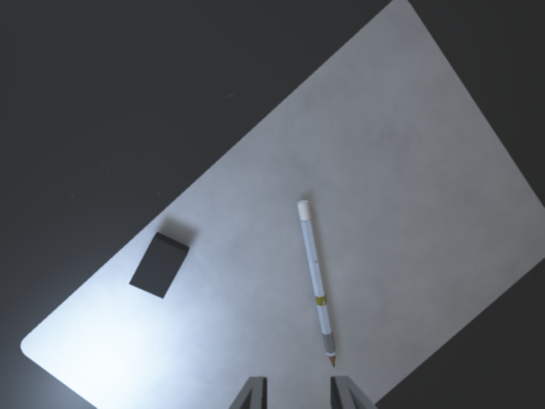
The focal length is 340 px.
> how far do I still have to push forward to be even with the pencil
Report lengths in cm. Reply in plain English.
Estimated 16 cm.
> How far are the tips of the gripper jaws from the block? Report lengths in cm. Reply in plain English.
Around 16 cm to the block.
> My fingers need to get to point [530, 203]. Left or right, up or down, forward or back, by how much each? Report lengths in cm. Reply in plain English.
I'd say 21 cm right, 3 cm up and 19 cm forward.
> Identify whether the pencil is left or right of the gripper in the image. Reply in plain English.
Right, no doubt.
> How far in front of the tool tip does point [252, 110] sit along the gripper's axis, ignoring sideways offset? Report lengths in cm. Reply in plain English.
15 cm forward.
